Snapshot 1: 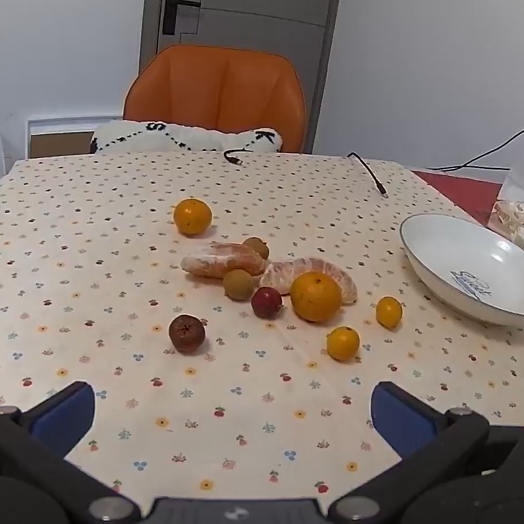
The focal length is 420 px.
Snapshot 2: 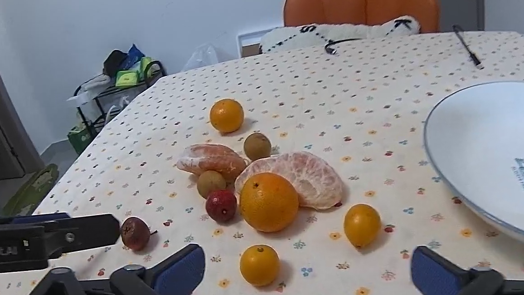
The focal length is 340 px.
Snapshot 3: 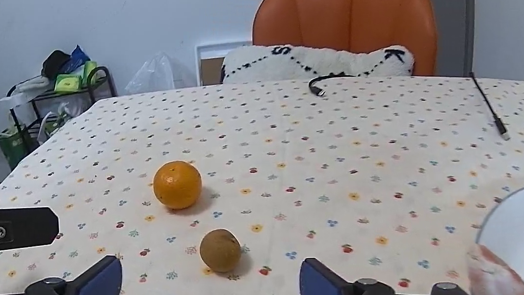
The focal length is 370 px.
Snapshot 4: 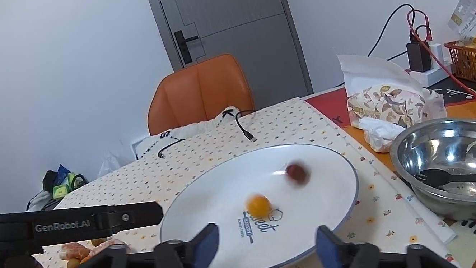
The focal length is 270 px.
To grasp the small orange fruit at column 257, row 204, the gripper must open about 2.9 cm.
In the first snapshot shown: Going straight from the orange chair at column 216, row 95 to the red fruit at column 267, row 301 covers 88.6 cm.
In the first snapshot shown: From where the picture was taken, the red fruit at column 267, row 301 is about 33.2 cm away.
